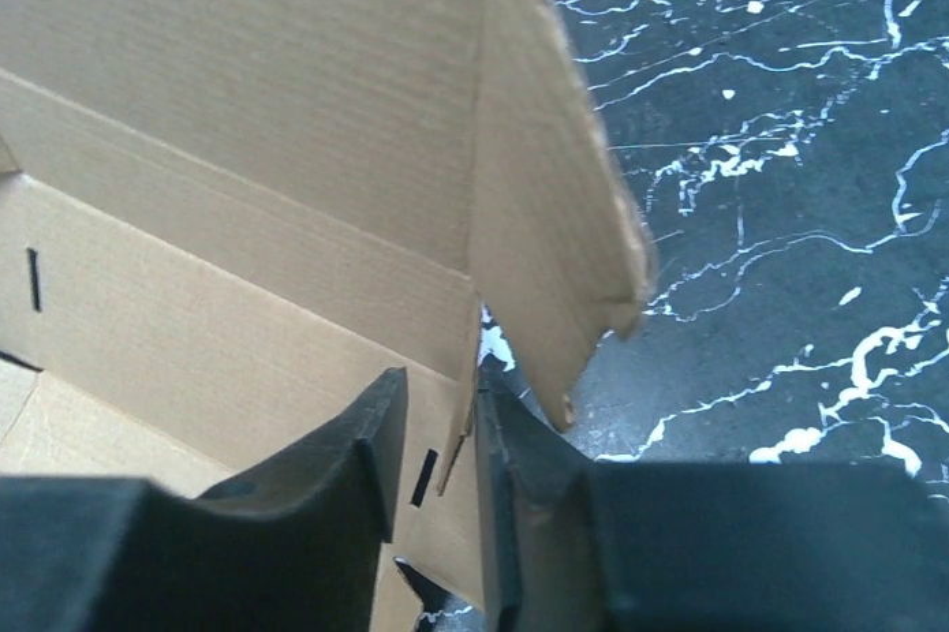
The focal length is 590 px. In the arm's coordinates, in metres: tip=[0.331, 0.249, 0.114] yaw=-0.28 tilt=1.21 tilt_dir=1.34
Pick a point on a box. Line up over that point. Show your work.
Box: pixel (231, 174)
Going straight down, the gripper lands at: (456, 404)
Gap right in the image: about -0.052 m
Gap up in the image: about 0.054 m
Image right, in the arm's axes = (cos(yaw), sin(yaw)) = (cos(-0.28), sin(-0.28)) = (0.961, -0.276)
Image up, in the arm's axes = (-sin(yaw), cos(yaw)) = (0.276, 0.961)
Move = gap right * image right + gap up * image up = -0.052 * (0.961, -0.276) + 0.054 * (0.276, 0.961) = (-0.035, 0.066) m
New position = tip + move = (0.331, 0.249) + (-0.035, 0.066) = (0.296, 0.315) m
Length of the move = sqrt((-0.035)^2 + 0.066^2) = 0.075 m
Lined up before moving (within 0.02 m)? 0.075 >= 0.02, so no
